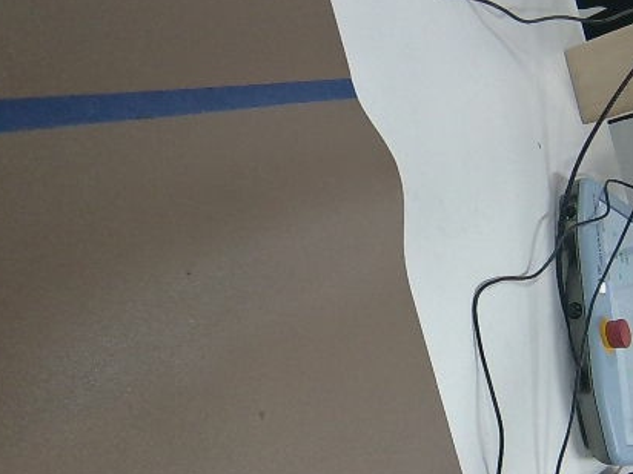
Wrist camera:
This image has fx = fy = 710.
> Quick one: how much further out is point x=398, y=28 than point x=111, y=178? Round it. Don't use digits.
Thirty-six centimetres.
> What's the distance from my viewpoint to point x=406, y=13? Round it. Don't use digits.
Sixty-one centimetres.
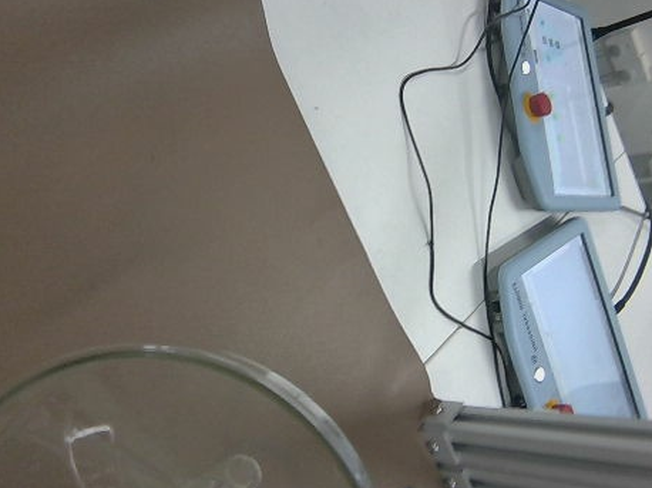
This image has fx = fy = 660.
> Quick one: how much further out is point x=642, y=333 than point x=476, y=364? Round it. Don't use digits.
Twenty-five centimetres.
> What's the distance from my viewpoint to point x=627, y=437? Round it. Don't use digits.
Thirty-eight centimetres.
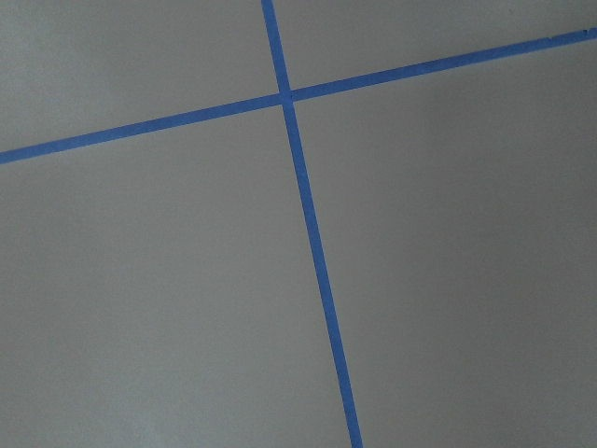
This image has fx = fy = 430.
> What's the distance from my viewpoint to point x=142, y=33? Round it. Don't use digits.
Thirty-eight centimetres.
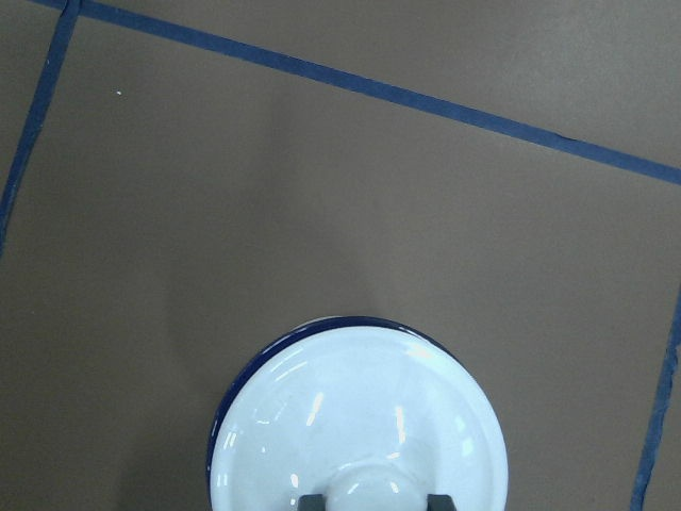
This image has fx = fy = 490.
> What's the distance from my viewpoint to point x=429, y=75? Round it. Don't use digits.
Thirty centimetres.
